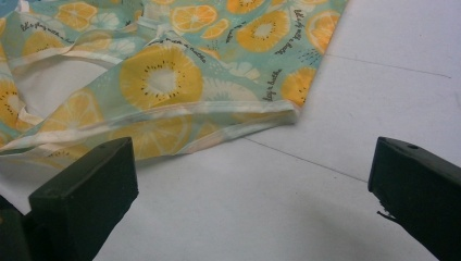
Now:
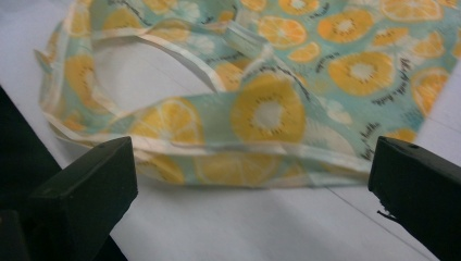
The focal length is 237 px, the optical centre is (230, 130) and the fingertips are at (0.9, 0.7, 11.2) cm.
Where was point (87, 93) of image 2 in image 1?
[13, 116]
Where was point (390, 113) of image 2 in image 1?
[290, 58]
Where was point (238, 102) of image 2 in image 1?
[125, 74]
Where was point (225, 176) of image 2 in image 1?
[141, 150]
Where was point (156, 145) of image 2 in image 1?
[64, 135]
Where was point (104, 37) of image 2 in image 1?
[27, 62]
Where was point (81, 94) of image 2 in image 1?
[4, 117]
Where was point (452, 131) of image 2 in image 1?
[350, 60]
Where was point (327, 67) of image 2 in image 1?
[235, 36]
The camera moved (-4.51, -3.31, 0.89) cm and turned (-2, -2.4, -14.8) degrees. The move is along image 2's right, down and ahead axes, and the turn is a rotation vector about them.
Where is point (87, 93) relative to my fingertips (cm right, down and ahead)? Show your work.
Match in image 1: (13, 116)
Lens distortion: small
Corrected for the turn = (13, 116) rotated by (2, 2.4, 14.8) degrees = (41, 56)
Shift in x = 41 - 87 = -46 px
Pixels from centre = 41 - 230 = -189 px
Depth = (focal length * move right - pixels from centre * move ahead) / shift = (237 * (-4.51) - (-189) * 0.89) / (-46) = (-1068.87 - (-168.21)) / (-46) = -900.66 / (-46) = 19.6 cm
Right of the camera = (x - centre x) * depth / focal length = (87 - 230) * 19.6 / 237 = -11.8 cm
Down from the camera = (y - centre y) * depth / focal length = (93 - 130) * 19.6 / 237 = -3.1 cm
From the fingertips = (right, down, depth) - fingertips = (-11.8, -3.1, 19.6) - (0.9, 0.7, 11.2) = (-12.7, -3.8, 8.4) cm
Between the fingers? no
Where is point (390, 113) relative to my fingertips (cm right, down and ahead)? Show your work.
Match in image 1: (290, 58)
Lens distortion: small
Corrected for the turn = (290, 58) rotated by (2, 2.4, 14.8) degrees = (319, 67)
Shift in x = 319 - 390 = -71 px
Pixels from centre = 319 - 230 = 89 px
Depth = (focal length * move right - pixels from centre * move ahead) / shift = (237 * (-4.51) - 89 * 0.89) / (-71) = (-1068.87 - 79.21) / (-71) = -1148.08 / (-71) = 16.2 cm
Right of the camera ≈ 11.1 cm
Down from the camera ≈ -1.1 cm
From the fingertips = (right, down, depth) - fingertips = (11.1, -1.1, 16.2) - (0.9, 0.7, 11.2) = (10.2, -1.8, 5.0) cm
Between the fingers? no
